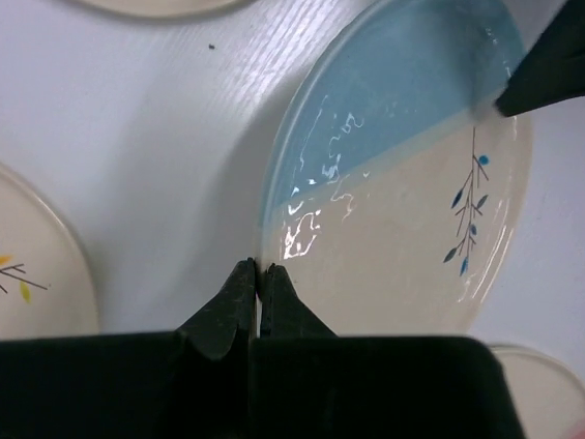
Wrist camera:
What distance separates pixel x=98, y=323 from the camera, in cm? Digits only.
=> 24.1
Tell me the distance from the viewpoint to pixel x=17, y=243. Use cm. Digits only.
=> 22.4
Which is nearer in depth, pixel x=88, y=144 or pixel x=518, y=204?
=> pixel x=88, y=144
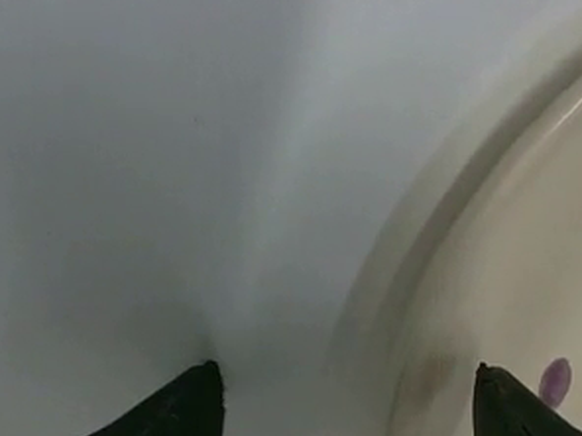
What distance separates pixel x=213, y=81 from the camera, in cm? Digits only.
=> 12.0
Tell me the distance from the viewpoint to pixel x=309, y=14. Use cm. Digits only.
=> 11.8
